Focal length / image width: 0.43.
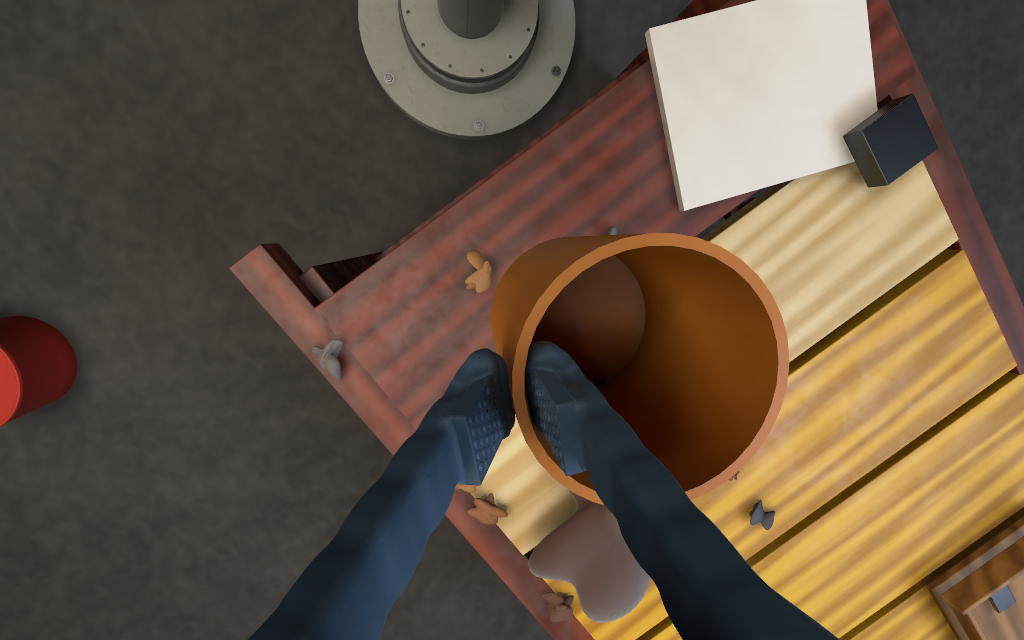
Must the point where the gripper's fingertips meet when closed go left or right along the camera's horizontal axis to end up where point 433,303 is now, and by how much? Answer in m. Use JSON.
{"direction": "left", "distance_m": 0.104}

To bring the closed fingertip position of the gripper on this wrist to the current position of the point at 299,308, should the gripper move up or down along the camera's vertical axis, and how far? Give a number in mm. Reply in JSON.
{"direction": "up", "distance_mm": 38}

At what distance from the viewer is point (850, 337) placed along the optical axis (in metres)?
0.673

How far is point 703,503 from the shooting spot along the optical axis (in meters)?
0.695

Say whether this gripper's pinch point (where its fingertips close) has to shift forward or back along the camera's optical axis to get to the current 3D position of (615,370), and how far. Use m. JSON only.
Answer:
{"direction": "forward", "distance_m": 0.111}

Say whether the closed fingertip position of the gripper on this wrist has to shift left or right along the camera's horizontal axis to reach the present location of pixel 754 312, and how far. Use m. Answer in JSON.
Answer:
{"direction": "right", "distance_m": 0.085}

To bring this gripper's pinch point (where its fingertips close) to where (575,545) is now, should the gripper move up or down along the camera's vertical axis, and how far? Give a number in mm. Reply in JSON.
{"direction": "down", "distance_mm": 269}

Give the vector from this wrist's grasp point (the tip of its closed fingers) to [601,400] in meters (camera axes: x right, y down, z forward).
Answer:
(0.023, 0.000, -0.041)

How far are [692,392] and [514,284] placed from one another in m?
0.096

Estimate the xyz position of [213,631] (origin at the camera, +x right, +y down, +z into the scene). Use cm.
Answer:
(-91.2, 95.1, 141.8)

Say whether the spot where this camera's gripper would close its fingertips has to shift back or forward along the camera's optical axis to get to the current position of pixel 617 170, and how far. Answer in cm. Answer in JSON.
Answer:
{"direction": "forward", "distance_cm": 41.8}

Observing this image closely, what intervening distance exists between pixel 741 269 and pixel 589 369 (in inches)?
5.52

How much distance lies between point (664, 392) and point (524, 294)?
3.99 inches

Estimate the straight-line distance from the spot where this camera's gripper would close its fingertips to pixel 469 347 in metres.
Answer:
0.441

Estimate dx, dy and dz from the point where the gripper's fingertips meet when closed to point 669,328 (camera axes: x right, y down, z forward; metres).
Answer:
(0.082, -0.019, 0.074)

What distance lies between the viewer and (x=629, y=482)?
0.102 m

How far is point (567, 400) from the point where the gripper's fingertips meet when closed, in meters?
0.043

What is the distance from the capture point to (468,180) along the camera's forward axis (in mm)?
1266

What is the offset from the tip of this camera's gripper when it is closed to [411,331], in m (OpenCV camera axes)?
(-0.133, -0.009, 0.425)

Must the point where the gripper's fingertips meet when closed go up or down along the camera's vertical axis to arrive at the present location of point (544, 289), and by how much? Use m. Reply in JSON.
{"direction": "up", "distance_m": 0.034}
